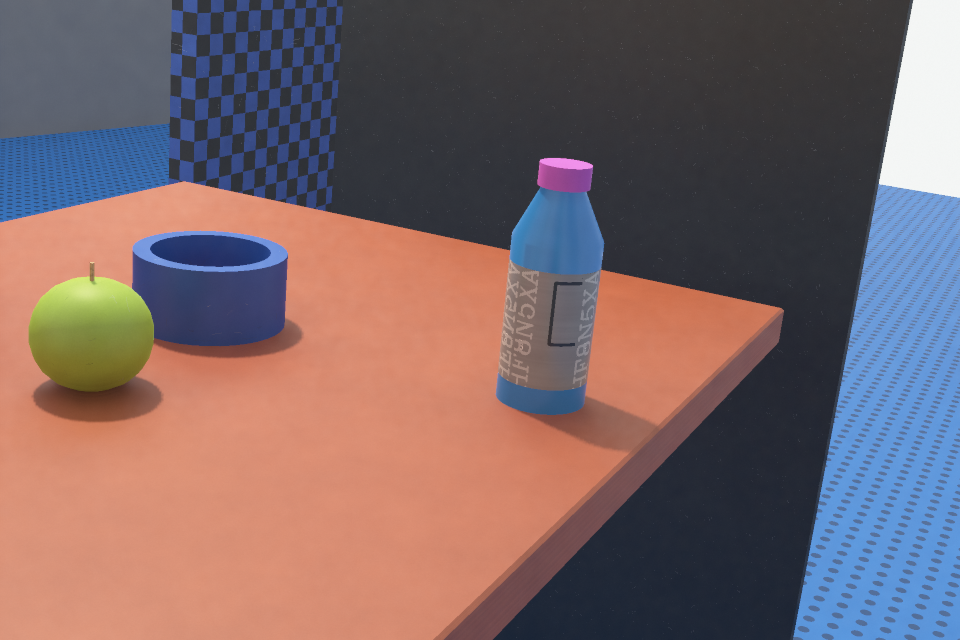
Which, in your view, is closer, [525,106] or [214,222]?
[214,222]

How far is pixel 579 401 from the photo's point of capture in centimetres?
75.2

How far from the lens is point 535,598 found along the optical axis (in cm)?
150.1

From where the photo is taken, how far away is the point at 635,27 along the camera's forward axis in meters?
1.29

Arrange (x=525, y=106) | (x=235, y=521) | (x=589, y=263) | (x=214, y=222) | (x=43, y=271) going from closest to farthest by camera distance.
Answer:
(x=235, y=521)
(x=589, y=263)
(x=43, y=271)
(x=214, y=222)
(x=525, y=106)

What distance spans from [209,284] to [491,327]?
0.20m

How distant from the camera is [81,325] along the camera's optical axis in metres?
0.68

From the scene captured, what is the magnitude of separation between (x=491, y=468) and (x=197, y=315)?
0.23m

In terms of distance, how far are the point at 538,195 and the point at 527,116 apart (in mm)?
654

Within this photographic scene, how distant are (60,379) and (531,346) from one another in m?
0.26

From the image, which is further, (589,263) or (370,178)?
(370,178)

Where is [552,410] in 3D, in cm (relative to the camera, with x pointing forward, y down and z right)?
(74.2, 5.2, 4.2)

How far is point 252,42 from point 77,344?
5.515 feet

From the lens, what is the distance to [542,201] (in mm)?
720

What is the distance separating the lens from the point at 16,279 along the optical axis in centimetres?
89.1

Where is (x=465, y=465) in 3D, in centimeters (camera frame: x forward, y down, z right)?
(66.5, 7.5, -0.7)

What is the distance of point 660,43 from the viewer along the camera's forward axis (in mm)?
1281

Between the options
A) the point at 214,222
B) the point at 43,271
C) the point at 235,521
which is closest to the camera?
the point at 235,521

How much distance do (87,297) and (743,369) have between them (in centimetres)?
45.5

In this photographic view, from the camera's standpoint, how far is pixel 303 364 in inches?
30.87

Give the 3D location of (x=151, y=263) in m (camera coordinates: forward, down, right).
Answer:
(0.792, -0.035, -0.201)

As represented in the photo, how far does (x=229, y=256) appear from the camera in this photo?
34.25 inches
